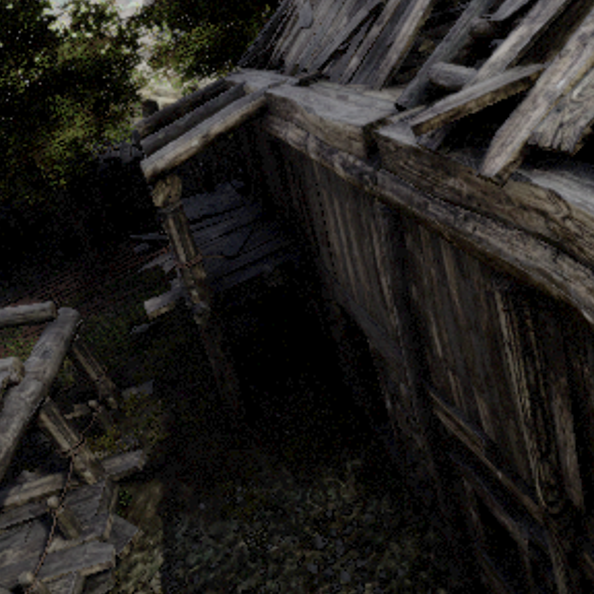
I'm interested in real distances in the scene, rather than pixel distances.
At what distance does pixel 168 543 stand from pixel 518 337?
9087mm

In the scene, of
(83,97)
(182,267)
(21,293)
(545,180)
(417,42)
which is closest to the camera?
(545,180)

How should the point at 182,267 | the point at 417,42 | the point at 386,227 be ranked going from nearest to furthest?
the point at 386,227 < the point at 417,42 < the point at 182,267

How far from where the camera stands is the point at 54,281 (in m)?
26.5

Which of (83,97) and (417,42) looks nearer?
(417,42)

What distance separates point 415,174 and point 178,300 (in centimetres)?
743

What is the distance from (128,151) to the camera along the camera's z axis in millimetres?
29241

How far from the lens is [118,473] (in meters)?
12.7

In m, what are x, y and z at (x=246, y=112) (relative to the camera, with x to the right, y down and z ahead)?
(-0.85, -3.15, 10.72)

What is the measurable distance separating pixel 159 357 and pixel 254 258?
15.3ft

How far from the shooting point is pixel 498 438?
6.43 meters

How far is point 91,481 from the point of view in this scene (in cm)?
1269

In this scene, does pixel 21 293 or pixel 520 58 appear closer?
pixel 520 58

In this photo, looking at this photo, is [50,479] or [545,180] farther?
[50,479]

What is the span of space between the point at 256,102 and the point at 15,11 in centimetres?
1364

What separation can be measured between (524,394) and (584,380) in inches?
27.4

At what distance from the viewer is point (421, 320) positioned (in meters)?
7.11

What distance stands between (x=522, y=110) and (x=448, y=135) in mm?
656

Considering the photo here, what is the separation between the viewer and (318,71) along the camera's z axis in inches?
428

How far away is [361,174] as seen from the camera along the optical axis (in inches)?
279

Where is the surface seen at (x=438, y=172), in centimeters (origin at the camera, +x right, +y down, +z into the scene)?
(116, -104, 528)

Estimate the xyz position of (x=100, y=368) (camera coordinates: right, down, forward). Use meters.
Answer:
(-4.17, 1.36, 14.57)

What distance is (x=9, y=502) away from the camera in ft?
41.9
